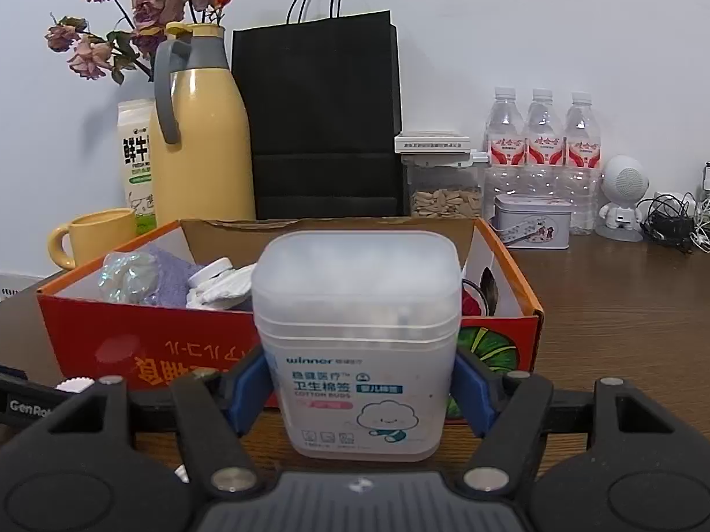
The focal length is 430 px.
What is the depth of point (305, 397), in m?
0.12
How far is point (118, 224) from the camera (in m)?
0.47
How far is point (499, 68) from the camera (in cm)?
61.7
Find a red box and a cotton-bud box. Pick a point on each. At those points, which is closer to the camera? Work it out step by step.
Red box: pixel (90, 323), depth ≈ 23.4 cm
Cotton-bud box: pixel (358, 344), depth ≈ 11.2 cm
Depths: 11.2 < 23.4
Closer to the camera: cotton-bud box
